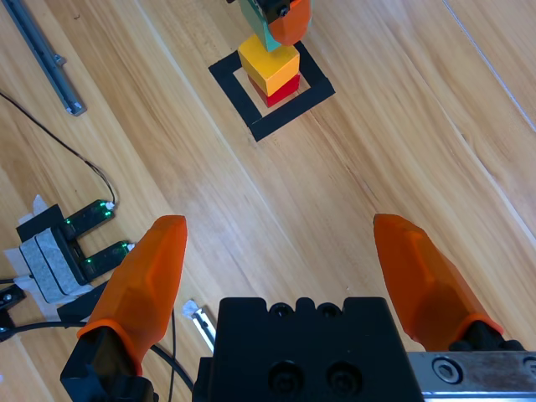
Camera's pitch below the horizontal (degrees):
85°
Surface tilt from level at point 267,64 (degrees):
1°
